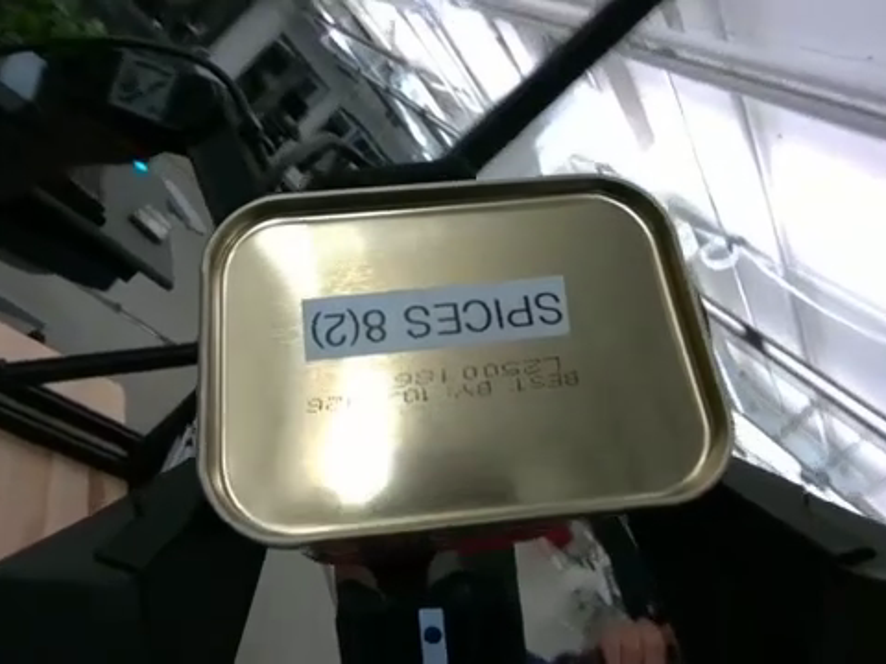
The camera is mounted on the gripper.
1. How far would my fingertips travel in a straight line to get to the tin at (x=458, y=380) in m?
0.041 meters.
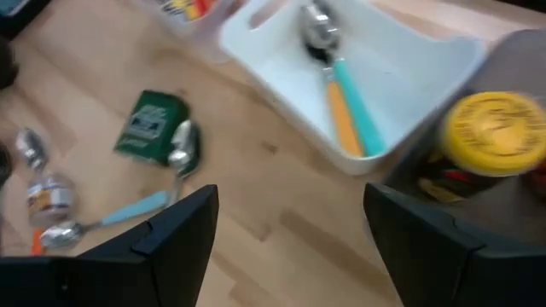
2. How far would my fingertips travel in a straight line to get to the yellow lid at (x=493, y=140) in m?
0.122 meters.
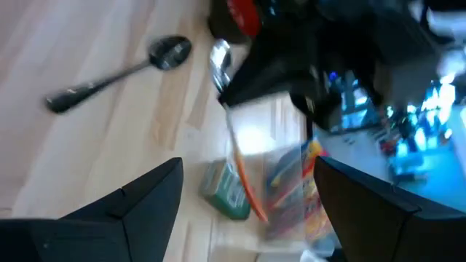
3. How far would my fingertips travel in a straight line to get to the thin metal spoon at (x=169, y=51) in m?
0.271 meters.
